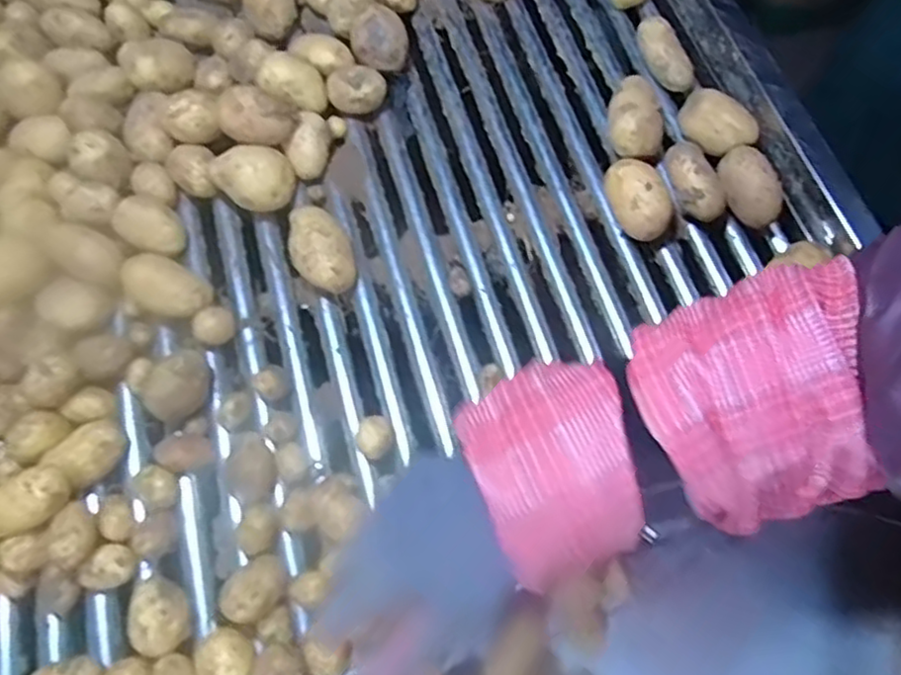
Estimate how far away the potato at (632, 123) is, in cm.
58.7
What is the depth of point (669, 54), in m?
0.604
